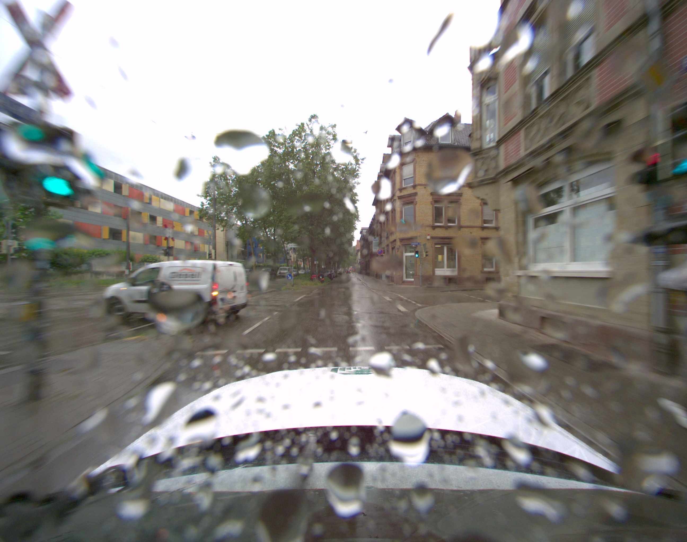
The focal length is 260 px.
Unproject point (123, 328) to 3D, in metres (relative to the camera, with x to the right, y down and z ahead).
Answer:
(-6.70, 1.75, 7.65)

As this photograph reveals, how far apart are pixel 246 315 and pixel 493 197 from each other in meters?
7.82

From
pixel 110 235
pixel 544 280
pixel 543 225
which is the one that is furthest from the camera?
pixel 110 235

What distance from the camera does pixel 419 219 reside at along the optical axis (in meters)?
20.8

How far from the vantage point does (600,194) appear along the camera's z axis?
4432 millimetres

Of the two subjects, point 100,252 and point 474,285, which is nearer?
point 474,285

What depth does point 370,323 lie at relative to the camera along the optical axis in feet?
23.6

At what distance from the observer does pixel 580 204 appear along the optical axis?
484cm

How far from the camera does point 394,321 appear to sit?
7357 millimetres

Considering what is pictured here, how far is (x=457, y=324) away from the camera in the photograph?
6.61m

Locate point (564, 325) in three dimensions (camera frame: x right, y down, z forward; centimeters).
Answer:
(402, 102, 477)

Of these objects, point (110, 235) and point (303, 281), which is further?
point (110, 235)

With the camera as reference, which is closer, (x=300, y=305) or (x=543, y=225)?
(x=543, y=225)

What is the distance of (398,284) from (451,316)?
47.9 feet

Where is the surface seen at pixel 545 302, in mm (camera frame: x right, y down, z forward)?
(4088, 680, 5341)

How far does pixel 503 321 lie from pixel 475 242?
16.5 metres

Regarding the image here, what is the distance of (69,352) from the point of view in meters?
4.72

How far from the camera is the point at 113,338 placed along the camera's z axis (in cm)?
549

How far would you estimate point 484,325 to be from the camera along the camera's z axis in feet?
20.7

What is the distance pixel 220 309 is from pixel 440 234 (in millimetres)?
18225

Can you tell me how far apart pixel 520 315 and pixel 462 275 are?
16.0m

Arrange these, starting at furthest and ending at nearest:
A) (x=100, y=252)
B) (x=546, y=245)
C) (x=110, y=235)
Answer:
(x=110, y=235)
(x=100, y=252)
(x=546, y=245)

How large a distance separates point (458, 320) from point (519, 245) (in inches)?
93.7
